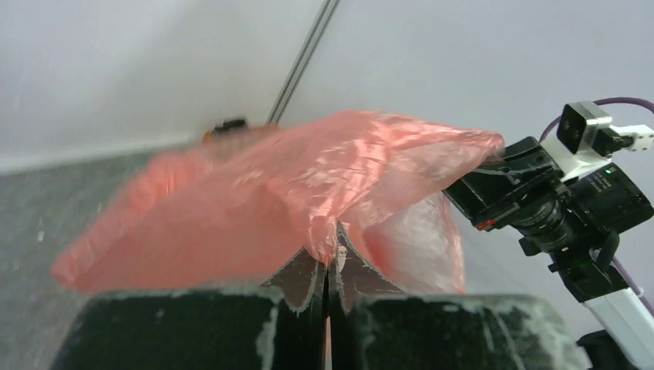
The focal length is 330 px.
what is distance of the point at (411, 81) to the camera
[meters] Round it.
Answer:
approx. 0.82 meters
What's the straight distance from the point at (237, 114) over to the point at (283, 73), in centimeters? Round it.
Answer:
approx. 18 centimeters
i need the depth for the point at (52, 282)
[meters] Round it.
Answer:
approx. 0.49 meters
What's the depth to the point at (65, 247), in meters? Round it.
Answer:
approx. 0.53 meters
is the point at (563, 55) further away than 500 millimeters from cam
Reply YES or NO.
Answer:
YES
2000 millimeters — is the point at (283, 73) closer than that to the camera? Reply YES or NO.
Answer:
YES
